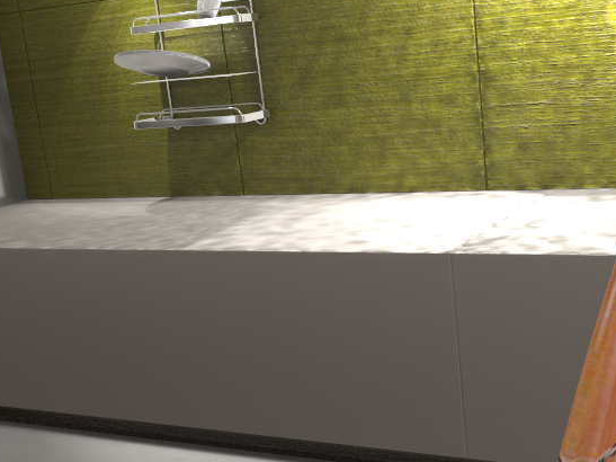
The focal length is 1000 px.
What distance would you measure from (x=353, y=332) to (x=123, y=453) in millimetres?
789

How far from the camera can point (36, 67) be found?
2238 mm

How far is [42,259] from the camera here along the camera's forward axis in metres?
1.71

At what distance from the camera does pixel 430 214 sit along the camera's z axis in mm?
1613

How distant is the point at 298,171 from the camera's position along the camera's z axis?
6.43ft

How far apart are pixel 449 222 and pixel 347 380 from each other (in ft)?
0.96

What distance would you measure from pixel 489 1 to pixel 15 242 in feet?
3.03

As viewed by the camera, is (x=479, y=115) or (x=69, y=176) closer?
(x=479, y=115)

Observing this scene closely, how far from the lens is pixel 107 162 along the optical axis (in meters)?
2.20

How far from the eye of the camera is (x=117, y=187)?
7.22 feet

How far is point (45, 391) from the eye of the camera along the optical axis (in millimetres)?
1775

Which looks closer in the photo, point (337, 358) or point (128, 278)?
point (337, 358)

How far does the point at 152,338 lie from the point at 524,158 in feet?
2.30

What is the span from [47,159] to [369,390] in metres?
1.15

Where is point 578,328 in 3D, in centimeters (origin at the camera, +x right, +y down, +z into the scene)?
(35, 12, 126)

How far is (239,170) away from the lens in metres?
2.03

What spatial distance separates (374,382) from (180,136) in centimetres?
85

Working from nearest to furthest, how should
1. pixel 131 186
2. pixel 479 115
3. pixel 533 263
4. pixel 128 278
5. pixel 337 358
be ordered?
pixel 533 263, pixel 337 358, pixel 128 278, pixel 479 115, pixel 131 186

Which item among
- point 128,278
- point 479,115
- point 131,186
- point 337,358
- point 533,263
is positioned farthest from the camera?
point 131,186

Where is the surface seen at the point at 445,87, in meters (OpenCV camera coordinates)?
(0.24, -0.25, 1.77)

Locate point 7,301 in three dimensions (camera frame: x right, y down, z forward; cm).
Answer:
(-52, 12, 177)

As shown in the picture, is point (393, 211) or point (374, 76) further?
point (374, 76)

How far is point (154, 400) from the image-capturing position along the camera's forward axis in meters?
1.65
